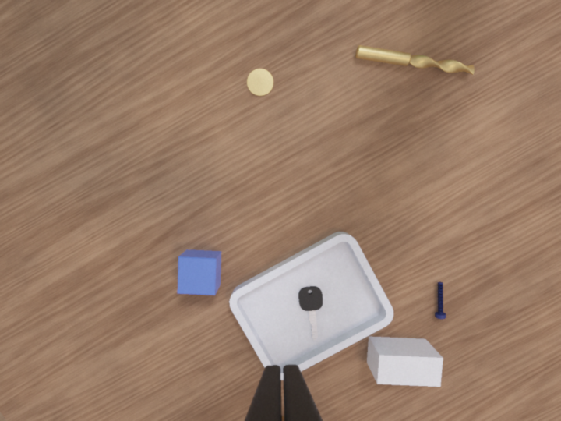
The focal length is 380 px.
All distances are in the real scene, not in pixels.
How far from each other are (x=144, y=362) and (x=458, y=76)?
384mm

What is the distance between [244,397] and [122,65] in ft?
1.051

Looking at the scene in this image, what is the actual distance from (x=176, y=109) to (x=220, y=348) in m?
0.221

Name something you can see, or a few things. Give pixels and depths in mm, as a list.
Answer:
- block (199, 272): 318 mm
- key (311, 305): 347 mm
- tray (337, 316): 352 mm
- coin (260, 82): 334 mm
- bolt (440, 302): 348 mm

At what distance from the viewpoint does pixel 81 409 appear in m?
0.361

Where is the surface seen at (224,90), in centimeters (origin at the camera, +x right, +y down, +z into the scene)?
(-4.9, -10.5, 33.6)

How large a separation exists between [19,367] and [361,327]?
31.8cm

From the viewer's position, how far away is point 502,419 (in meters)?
0.366

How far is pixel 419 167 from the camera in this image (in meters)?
0.344

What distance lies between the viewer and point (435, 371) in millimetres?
322

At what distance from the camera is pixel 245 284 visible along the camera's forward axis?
340 mm

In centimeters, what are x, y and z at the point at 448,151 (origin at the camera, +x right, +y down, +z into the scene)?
(15.0, -5.3, 34.3)

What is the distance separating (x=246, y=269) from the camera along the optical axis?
35.0 cm

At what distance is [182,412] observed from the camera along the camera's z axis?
362mm

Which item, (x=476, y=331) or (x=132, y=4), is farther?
(x=476, y=331)

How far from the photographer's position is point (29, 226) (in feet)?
1.131
